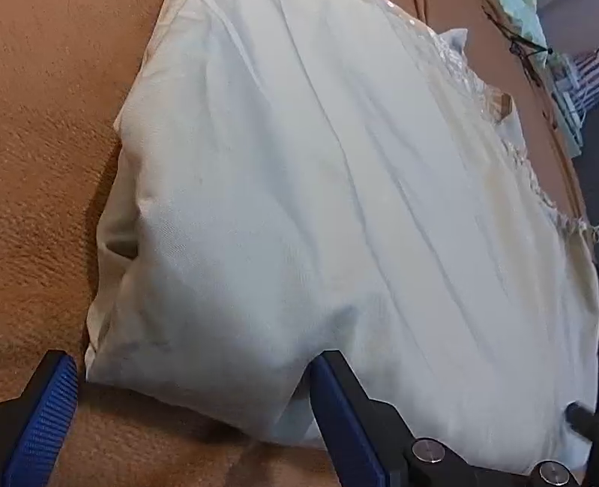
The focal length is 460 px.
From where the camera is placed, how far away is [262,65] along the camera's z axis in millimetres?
161

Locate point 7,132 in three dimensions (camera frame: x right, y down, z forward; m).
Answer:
(-0.083, -0.033, 0.112)

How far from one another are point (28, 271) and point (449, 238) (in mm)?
220

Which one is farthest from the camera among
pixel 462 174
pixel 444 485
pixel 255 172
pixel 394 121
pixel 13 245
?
pixel 462 174

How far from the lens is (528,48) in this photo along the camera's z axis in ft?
3.201

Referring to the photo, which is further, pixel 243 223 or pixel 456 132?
pixel 456 132

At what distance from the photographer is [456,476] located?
0.239ft

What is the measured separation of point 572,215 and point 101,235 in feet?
3.120

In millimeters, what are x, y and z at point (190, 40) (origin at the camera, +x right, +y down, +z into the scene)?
(-33, -67, 139)

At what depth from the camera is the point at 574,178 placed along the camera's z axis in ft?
3.366

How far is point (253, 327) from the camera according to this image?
11.4 centimetres

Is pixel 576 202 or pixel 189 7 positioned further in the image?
pixel 576 202

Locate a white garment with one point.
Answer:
(344,197)

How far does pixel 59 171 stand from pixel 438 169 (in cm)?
22.5

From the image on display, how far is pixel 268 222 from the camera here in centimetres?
13.1

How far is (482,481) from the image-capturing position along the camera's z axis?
7.7 cm

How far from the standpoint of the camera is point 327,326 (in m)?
0.131
